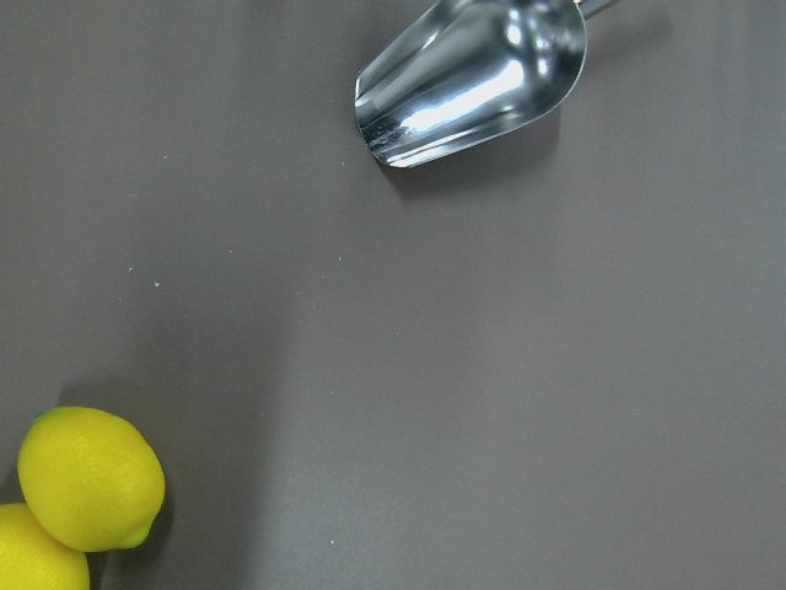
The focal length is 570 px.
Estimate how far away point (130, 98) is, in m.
0.370
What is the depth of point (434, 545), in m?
0.368
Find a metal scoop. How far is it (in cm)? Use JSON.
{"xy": [479, 68], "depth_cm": 35.8}
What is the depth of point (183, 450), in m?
0.363
